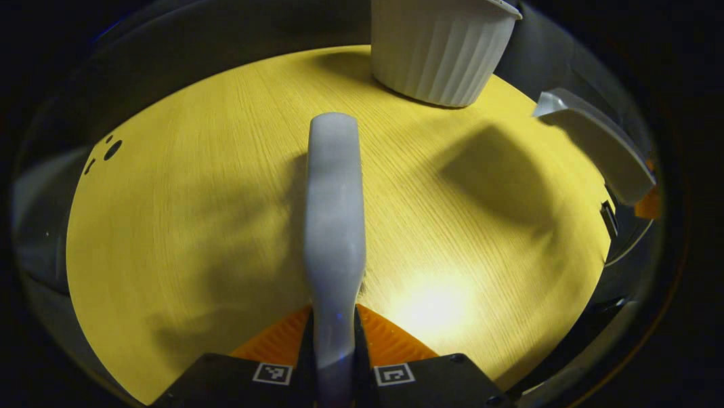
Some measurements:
Looking at pixel <361, 349> and pixel <482, 188>, what sits nearer the lens is pixel <361, 349>.
Of pixel <178, 112> and pixel <259, 66>, the one with the larger depth is pixel <259, 66>.
In camera coordinates, pixel <483, 207> has a depth of 17.7 centimeters.
